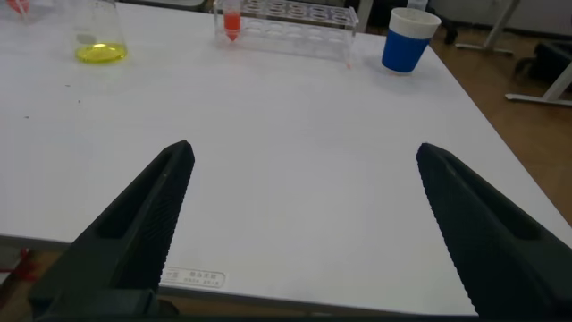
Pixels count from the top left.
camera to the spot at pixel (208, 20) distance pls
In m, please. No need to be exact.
0.60 meters.
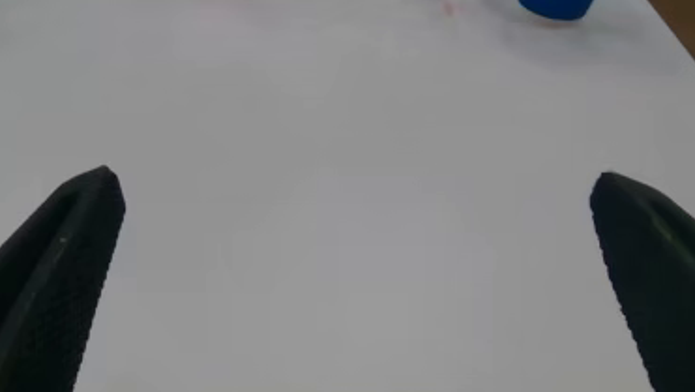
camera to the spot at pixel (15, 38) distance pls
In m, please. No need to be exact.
0.40 meters.
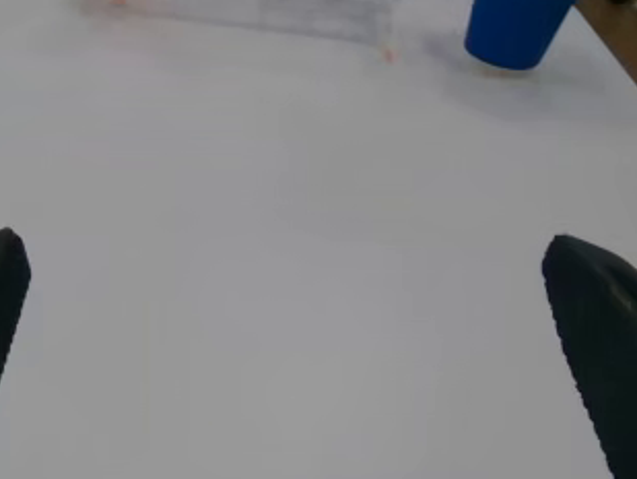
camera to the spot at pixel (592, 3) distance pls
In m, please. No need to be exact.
2.93 meters.
